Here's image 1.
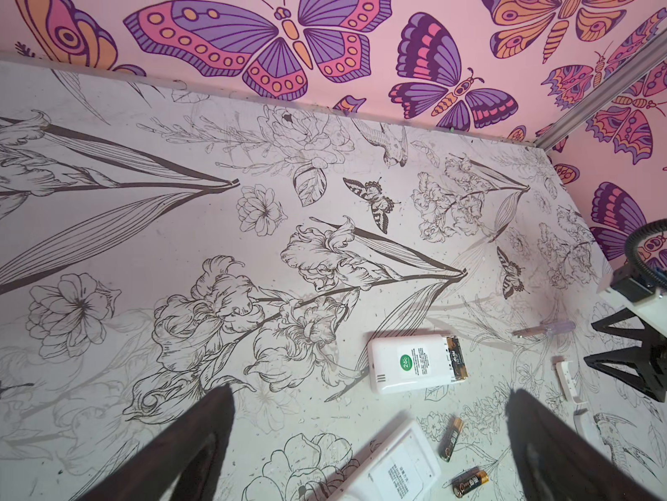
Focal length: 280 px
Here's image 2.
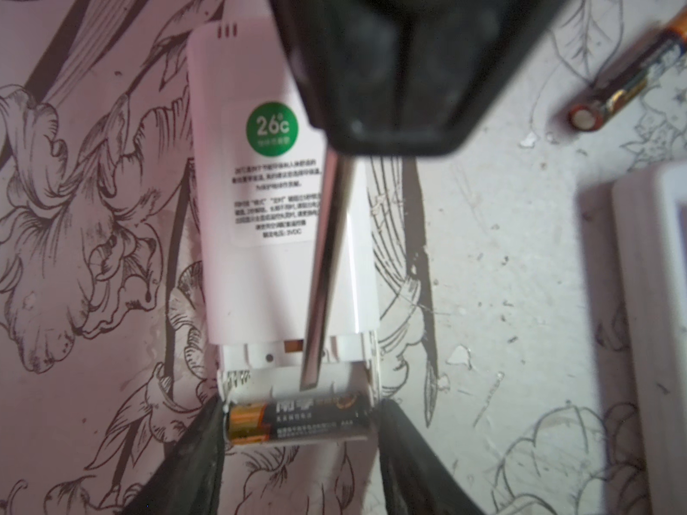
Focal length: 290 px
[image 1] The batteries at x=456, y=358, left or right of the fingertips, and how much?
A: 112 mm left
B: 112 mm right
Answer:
B
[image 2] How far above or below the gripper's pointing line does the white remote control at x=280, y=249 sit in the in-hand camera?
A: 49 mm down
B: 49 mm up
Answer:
B
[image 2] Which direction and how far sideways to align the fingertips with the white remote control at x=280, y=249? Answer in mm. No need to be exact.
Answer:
5 mm left
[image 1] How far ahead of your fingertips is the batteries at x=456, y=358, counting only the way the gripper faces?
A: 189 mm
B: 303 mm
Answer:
A
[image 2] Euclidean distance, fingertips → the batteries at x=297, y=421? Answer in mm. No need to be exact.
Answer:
7 mm
